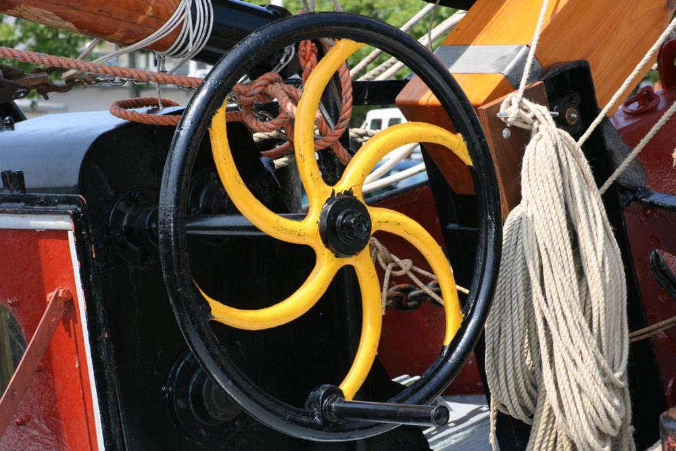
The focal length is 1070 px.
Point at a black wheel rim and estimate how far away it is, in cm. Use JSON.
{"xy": [179, 195], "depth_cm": 126.8}
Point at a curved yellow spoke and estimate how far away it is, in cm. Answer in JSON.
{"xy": [308, 119], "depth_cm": 139.6}
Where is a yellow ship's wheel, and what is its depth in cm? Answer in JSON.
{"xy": [328, 226], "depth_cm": 139.8}
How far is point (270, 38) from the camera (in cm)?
130.8
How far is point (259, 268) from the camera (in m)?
1.724
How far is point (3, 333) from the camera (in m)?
1.611
